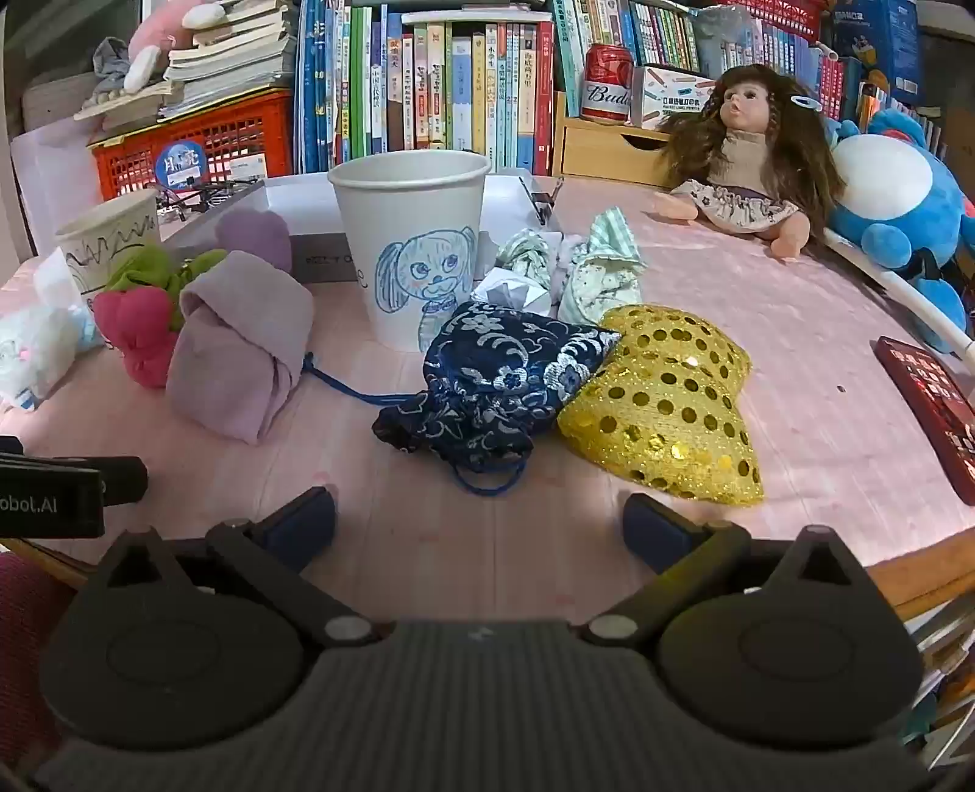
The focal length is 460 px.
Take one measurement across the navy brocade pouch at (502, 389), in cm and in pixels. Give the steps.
True size: about 5.8 cm
Edges: (434, 339), (552, 425)
Size in the image = sqrt((552 - 434)^2 + (425 - 339)^2) = 146 px
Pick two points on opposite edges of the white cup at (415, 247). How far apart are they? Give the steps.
True size: about 6.0 cm
Edges: (355, 265), (479, 229)
Size in the image = sqrt((479 - 355)^2 + (265 - 229)^2) = 129 px
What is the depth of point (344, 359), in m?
0.218
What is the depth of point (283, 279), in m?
0.202
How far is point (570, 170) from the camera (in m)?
0.562
